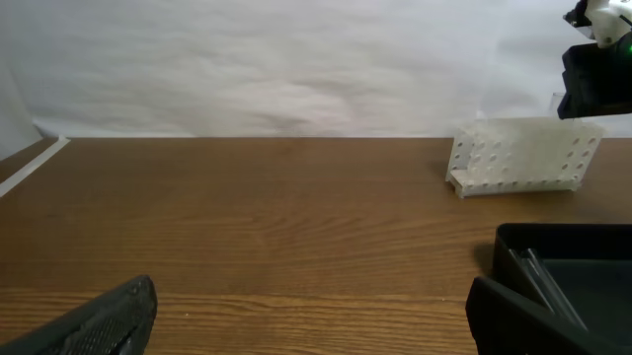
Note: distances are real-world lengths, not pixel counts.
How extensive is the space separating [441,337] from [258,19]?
0.536 meters

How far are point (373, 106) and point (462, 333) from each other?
1.428 ft

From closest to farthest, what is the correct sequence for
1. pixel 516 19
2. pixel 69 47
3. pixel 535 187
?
pixel 535 187 < pixel 516 19 < pixel 69 47

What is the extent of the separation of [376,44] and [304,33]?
0.420 ft

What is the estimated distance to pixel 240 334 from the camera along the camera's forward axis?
0.900 ft

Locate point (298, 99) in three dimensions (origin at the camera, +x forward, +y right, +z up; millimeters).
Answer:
(613, -20, 152)

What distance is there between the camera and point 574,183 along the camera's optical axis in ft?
1.468

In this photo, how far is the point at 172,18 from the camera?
556mm

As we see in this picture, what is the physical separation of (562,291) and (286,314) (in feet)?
0.859

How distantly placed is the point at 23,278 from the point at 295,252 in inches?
11.31

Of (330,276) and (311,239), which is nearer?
(330,276)

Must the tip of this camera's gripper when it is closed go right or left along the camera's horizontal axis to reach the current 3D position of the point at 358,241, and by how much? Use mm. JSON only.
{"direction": "right", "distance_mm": 58}

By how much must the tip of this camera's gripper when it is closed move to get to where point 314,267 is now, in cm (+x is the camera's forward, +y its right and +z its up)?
(24.3, 0.6, -5.9)

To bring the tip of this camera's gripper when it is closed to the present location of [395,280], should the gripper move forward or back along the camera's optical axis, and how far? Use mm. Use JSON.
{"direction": "forward", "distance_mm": 227}

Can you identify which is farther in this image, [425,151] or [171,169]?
[425,151]

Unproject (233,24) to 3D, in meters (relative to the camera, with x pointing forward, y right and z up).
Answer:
(0.556, -0.132, 0.270)

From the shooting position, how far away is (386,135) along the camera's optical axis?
63.9 cm

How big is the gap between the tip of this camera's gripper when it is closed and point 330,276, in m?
0.243

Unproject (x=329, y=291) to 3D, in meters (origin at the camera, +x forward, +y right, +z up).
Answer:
(0.313, 0.020, -0.111)

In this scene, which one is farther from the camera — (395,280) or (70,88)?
(70,88)

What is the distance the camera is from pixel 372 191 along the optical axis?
0.468 meters

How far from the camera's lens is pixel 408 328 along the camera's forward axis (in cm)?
27.7

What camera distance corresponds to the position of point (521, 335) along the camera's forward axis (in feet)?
0.224

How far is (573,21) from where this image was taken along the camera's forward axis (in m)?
0.361

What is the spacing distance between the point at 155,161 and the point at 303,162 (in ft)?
0.862

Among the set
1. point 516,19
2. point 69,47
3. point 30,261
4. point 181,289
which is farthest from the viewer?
point 69,47

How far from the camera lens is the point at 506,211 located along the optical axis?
0.421 metres
